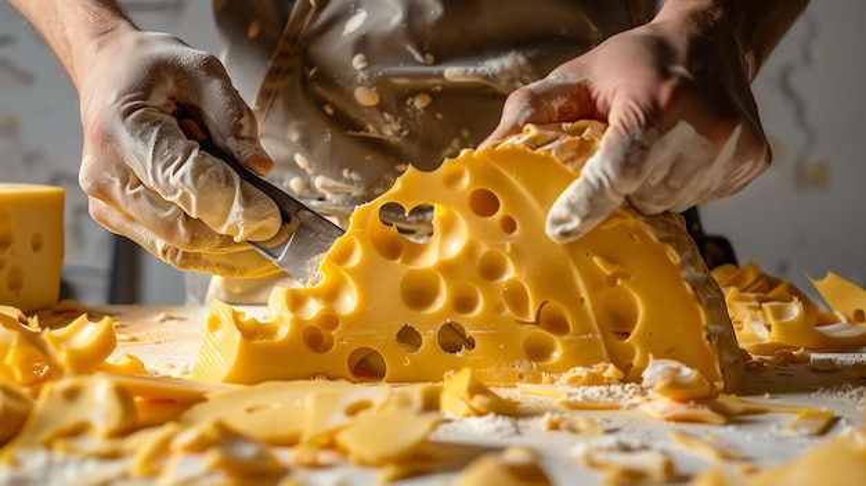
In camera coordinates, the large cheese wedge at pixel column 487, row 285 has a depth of 70.3 cm.
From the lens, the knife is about 76.0 cm away.
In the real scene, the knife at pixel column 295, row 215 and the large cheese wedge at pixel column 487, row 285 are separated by 11.6 cm, point to point.
